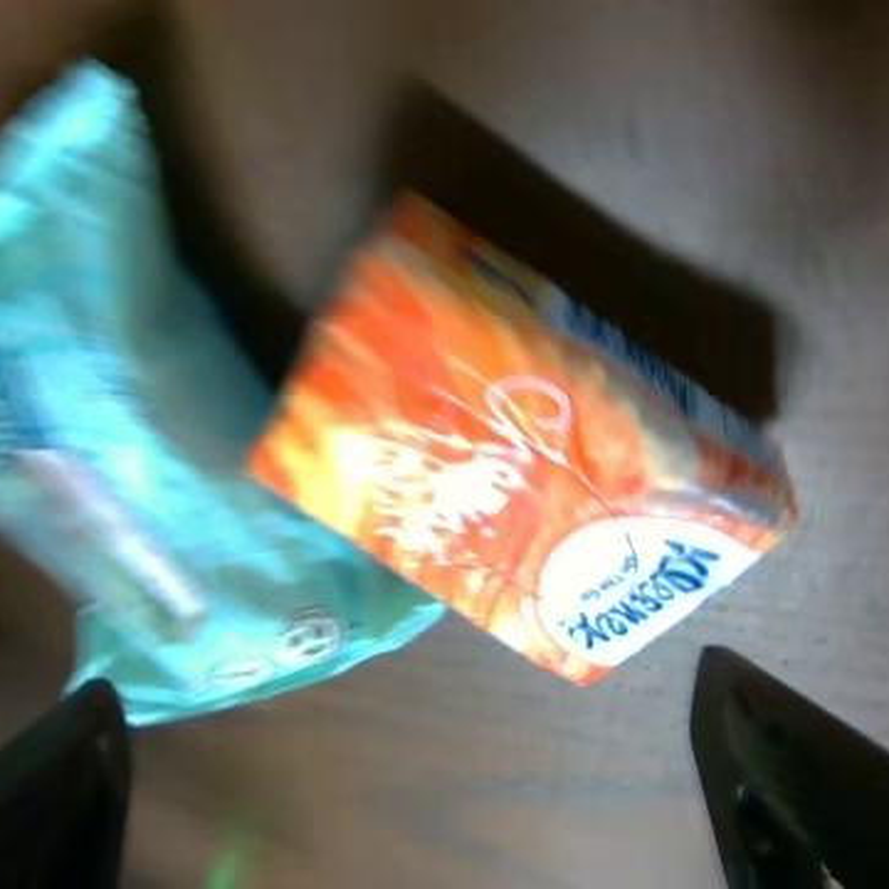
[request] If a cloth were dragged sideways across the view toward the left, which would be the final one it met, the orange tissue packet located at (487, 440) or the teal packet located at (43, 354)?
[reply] The teal packet.
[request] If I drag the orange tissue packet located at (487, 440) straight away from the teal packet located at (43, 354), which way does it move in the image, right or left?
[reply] Right.
